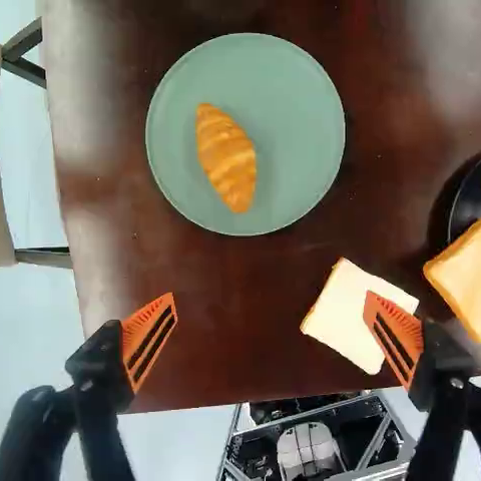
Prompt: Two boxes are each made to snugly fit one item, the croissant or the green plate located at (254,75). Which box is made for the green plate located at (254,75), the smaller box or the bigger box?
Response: the bigger box

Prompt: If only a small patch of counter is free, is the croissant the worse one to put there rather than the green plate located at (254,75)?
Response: no

